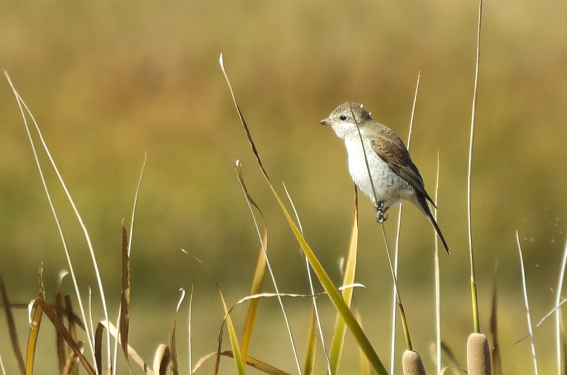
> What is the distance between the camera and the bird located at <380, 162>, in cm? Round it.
The distance from the camera to the bird located at <380, 162> is 97 cm.
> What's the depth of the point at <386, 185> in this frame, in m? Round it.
From the viewpoint of this photo, the point at <386, 185> is 0.94 m away.
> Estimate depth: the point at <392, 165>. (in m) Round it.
The range from the camera to the point at <392, 165> is 0.96 m.
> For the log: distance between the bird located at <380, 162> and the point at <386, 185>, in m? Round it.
The estimated distance from the point at <386, 185> to the bird located at <380, 162> is 0.03 m.
